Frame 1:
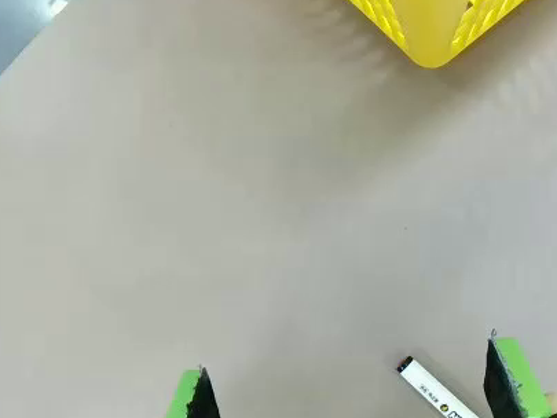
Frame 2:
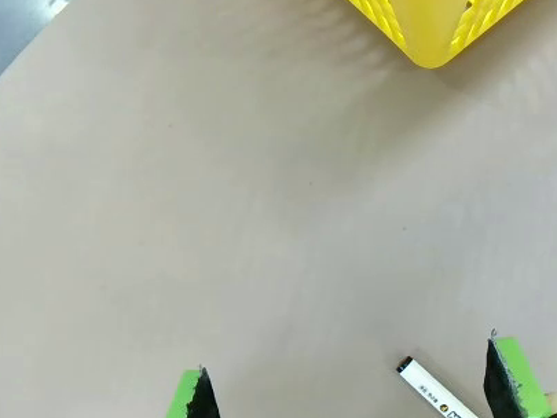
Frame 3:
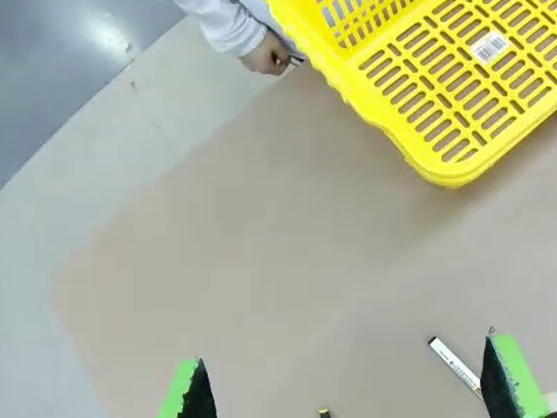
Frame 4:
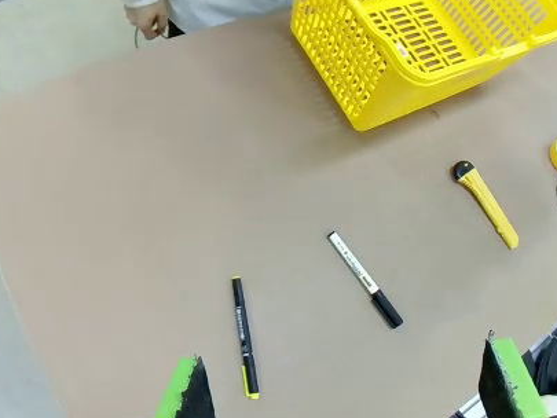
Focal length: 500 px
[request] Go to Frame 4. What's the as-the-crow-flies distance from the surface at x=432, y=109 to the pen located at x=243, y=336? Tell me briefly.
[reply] Looks like 42.2 centimetres.
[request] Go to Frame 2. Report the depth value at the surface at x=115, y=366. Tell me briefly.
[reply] Close to 27.4 centimetres.
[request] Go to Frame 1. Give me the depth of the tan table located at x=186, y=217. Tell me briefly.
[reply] I'd say 27.3 centimetres.
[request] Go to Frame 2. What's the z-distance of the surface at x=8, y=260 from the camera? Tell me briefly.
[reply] Roughly 30.6 centimetres from the viewpoint.
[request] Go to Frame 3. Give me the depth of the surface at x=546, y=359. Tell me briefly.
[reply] Its depth is about 40.9 centimetres.
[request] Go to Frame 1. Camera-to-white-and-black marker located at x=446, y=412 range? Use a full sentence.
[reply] The camera is 21.6 centimetres from the white-and-black marker located at x=446, y=412.
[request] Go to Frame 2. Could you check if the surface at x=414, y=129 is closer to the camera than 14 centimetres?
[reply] No.
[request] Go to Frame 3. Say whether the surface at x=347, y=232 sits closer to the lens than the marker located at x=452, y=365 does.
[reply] No.
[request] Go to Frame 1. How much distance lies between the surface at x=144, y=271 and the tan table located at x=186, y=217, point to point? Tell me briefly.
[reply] 4.0 centimetres or so.
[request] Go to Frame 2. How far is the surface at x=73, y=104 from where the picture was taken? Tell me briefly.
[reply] Estimated at 30.7 centimetres.
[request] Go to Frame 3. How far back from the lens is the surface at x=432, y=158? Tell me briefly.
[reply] I'd say 29.7 centimetres.
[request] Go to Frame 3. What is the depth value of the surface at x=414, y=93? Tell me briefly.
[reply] Close to 49.8 centimetres.
